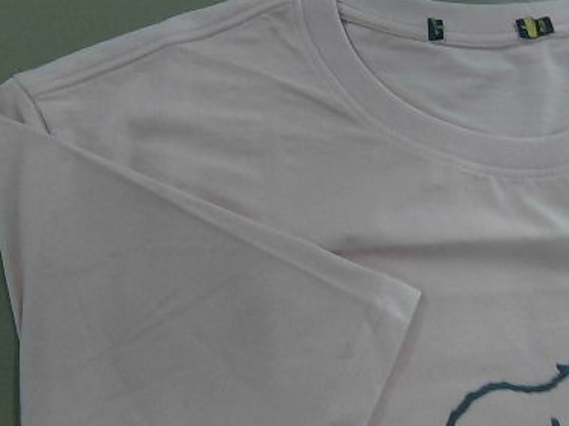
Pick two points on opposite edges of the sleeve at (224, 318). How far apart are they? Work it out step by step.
Physical size ≈ 15.9 cm
Opposite edges: (13, 320), (410, 318)
Size in pixels = √((410 − 13)² + (320 − 318)²) = 397 px
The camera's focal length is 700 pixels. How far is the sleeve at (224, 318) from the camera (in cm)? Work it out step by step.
Distance = focal length × physical size ÷ size in pixels = 700 × 15.9 ÷ 397 = 28.0 cm
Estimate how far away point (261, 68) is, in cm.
32.7
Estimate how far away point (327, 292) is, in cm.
29.9
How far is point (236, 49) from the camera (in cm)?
32.9
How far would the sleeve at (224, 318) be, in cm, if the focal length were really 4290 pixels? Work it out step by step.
Distance = focal length × physical size ÷ size in pixels = 4290 × 15.9 ÷ 397 = 171.8 cm
